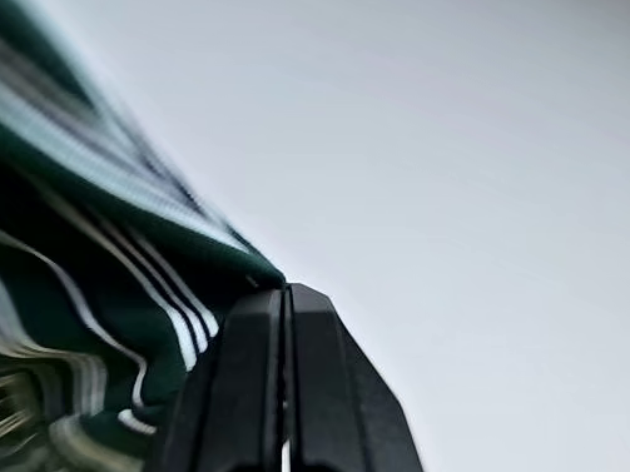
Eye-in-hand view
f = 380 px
Q1. For point column 188, row 400 and point column 219, row 252, whose distance to the camera is larger? Return JSON.
A1. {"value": "point column 219, row 252"}

Q2. Point column 1, row 452 is how far from the camera in inches? Round it. Return JSON.
A2. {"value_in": 5}

Q3. Camera-wise, point column 60, row 468 or point column 328, row 386, which is closer? Return JSON.
A3. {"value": "point column 328, row 386"}

Q4. Does the gap between the lens and point column 239, row 377 exceed 4 in? Return JSON.
A4. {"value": false}

Q5. Taking depth into account, what's the distance between point column 219, row 252 and point column 60, row 468 in inches? Round it. Return JSON.
A5. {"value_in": 4}

Q6. If I drew a straight line from point column 1, row 452 to point column 296, row 396, how long would it be in inches? Round it. Return JSON.
A6. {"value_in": 5}

